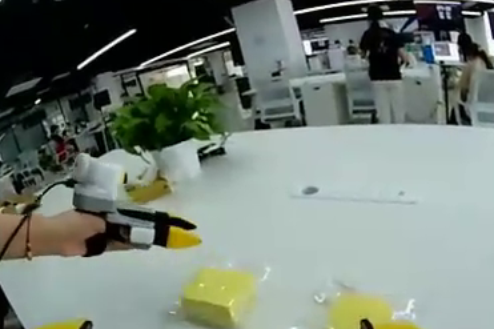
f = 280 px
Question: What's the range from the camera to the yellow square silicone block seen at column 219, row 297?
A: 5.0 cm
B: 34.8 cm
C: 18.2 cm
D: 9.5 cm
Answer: B

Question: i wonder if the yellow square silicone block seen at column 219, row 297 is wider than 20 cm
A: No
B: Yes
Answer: A

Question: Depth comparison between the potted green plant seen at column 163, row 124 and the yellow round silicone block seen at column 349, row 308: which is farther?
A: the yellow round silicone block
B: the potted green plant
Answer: B

